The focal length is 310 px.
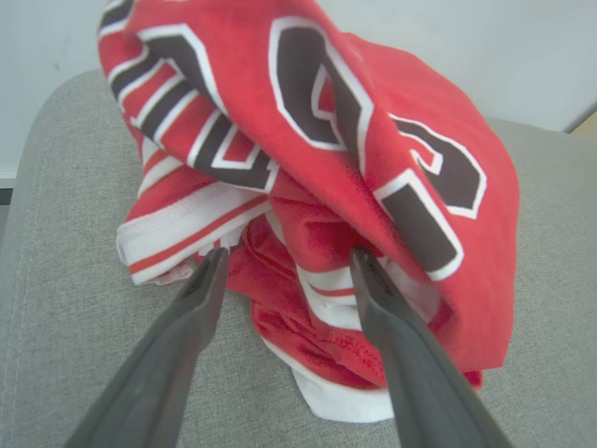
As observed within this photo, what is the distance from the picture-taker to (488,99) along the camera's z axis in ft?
2.116

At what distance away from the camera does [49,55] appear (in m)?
0.394

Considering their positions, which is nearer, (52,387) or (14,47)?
(52,387)

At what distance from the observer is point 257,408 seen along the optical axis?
0.122 metres

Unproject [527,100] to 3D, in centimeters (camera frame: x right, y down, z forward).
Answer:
(49.7, -26.9, 66.6)

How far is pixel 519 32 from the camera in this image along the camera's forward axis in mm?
546

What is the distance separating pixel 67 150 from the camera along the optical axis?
176 mm

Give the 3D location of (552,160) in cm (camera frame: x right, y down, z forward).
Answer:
(29.0, -7.3, 34.6)

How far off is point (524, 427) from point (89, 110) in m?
0.313

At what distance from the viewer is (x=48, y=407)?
0.110 metres

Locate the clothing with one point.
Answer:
(337, 156)

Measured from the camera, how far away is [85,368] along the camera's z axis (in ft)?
0.390

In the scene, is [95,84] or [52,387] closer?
[52,387]

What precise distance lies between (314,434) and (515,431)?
0.370 feet

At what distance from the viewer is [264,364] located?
0.132m

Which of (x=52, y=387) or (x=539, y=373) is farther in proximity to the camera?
(x=539, y=373)

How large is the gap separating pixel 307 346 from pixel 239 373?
32 millimetres

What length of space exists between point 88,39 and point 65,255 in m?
0.390
